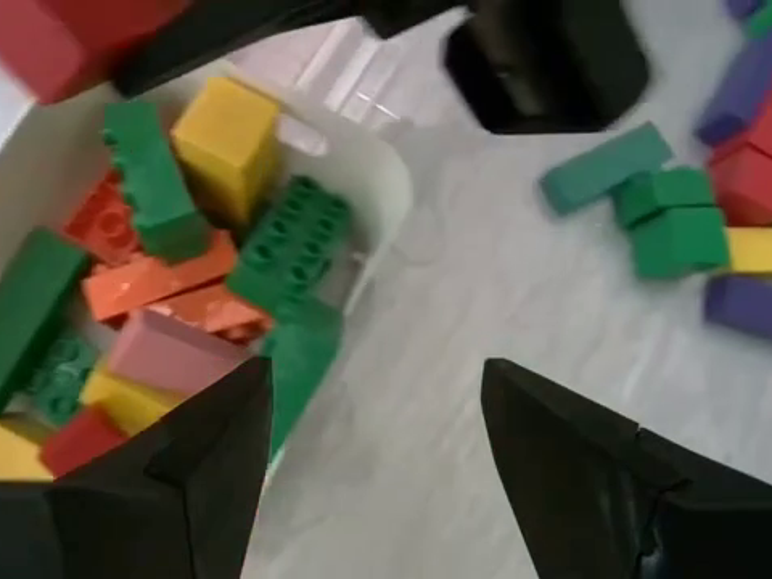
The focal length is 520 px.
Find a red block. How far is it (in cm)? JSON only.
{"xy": [90, 436], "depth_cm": 18.5}
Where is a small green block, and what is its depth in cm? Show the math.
Location: (681, 242)
Opposite edges: (674, 208), (684, 276)
Apparent size = sqrt((684 - 674)^2 + (276 - 208)^2) = 69 px
Actual size: about 3.6 cm
Distance = focal length * actual size / apparent size = 520 * 3.6 / 69 = 27.1 cm
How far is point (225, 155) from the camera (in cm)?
19.1
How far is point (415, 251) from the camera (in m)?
0.28
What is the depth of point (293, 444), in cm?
24.7
